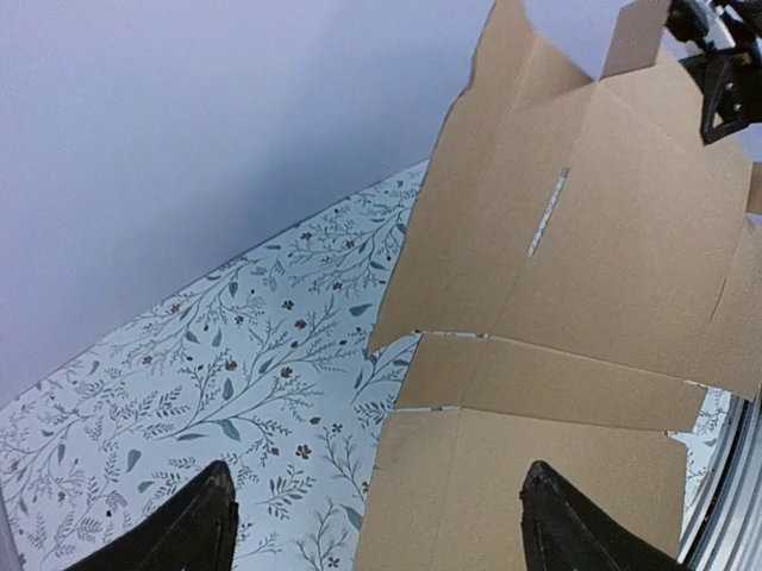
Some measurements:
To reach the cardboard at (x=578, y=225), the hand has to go right.
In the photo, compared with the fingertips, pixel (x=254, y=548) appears lower.
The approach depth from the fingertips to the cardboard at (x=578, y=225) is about 17.1 cm.
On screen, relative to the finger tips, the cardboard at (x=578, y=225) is higher.
